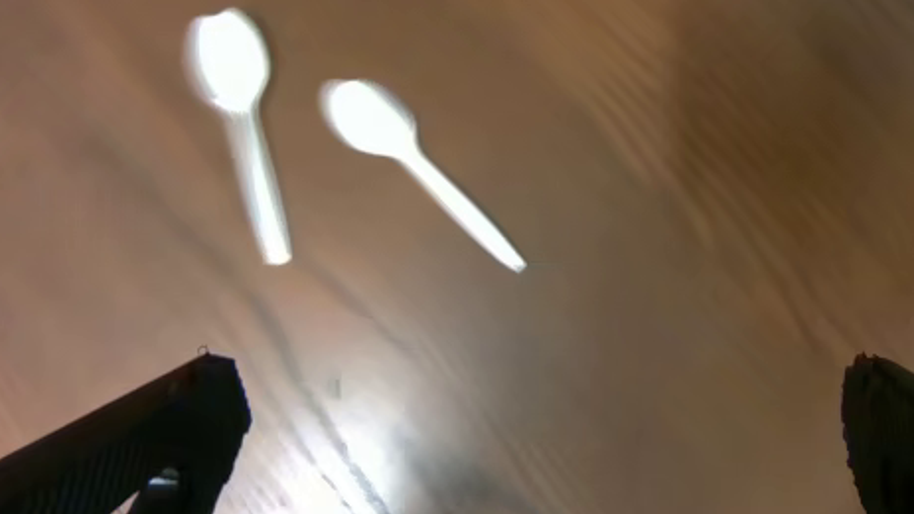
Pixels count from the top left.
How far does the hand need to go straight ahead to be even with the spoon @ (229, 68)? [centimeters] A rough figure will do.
34

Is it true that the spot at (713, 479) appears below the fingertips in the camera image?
yes

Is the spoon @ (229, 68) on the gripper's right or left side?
left

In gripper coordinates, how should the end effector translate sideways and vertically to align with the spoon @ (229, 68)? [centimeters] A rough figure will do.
21 to the left, 6 down

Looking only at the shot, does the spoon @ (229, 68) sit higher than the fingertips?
yes

